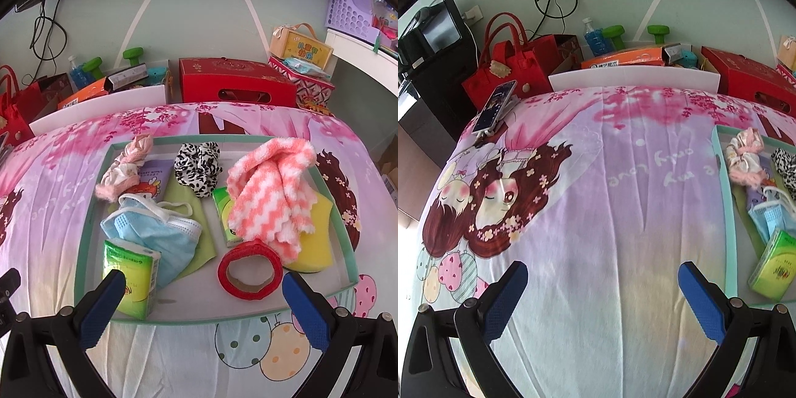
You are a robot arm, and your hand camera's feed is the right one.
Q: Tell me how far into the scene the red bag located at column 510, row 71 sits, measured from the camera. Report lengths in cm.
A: The depth is 39.0 cm.
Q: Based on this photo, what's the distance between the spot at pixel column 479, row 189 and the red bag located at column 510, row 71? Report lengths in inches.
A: About 14.3 in, straight-line.
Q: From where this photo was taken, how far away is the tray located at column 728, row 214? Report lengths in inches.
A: I'd say 6.3 in.
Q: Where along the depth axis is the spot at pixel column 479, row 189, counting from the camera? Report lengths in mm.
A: About 266 mm from the camera.
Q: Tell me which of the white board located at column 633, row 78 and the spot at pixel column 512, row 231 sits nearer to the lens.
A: The spot at pixel column 512, row 231 is closer.
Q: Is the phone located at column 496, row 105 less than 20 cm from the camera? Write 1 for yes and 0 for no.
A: 0
